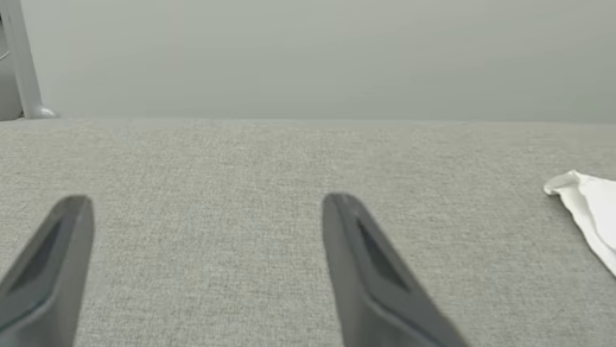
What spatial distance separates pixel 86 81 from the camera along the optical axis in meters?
0.678

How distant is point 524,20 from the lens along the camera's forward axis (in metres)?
0.646

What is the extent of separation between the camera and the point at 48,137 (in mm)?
407

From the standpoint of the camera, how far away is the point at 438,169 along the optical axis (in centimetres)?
37.6

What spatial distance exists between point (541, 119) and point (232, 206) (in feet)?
1.594

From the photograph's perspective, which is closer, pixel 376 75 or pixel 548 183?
pixel 548 183

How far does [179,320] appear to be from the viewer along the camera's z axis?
0.253 meters

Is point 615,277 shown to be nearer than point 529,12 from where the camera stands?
Yes

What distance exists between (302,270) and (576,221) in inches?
5.71

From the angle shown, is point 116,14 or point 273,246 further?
point 116,14

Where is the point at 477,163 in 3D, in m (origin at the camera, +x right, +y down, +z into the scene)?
(0.102, -0.006, 0.387)

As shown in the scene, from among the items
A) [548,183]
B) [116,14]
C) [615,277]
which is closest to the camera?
[615,277]

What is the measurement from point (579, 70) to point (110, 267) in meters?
0.570

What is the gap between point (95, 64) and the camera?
0.666 m

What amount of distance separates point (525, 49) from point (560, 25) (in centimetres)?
3.8

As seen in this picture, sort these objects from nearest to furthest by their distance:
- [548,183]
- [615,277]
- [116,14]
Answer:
[615,277] → [548,183] → [116,14]

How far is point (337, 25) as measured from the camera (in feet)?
2.115

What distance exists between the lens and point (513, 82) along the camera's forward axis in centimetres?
68.3

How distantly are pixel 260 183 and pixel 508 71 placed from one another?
0.421 m

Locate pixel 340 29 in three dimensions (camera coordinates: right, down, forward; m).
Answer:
(0.032, -0.157, 0.648)

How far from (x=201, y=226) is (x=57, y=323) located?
0.771 ft

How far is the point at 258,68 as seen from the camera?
26.41 inches

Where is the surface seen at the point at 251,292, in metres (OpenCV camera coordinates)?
(-0.027, 0.056, 0.270)
